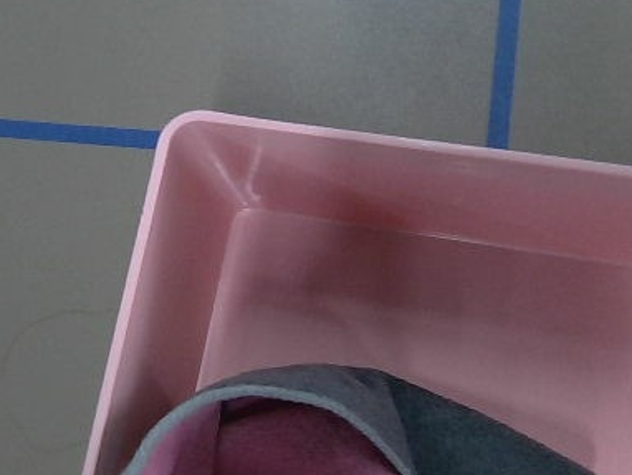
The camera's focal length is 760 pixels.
**Question:** Estimate the camera's range to the spot at <220, 45>. I need it in inches.
**Answer:** ~15.9 inches

**Question:** Which lies at a shorter distance from the camera: the spot at <114, 359> or the spot at <475, 81>?
**Answer:** the spot at <114, 359>

**Question:** Does the pink bin seen at <167, 323> fall at a range of less than 30 inches from the camera?
**Answer:** yes

**Question:** Looking at this photo, is the spot at <201, 167> or the spot at <225, 86> farther from where the picture was taken?
**Answer:** the spot at <225, 86>

**Question:** I'd like the distance from the camera to the spot at <273, 191>. I need it in inches.
**Answer:** ~13.9 inches

**Question:** How far from the camera would you say the spot at <447, 315> is? I need it in inches.
**Answer:** ~14.3 inches

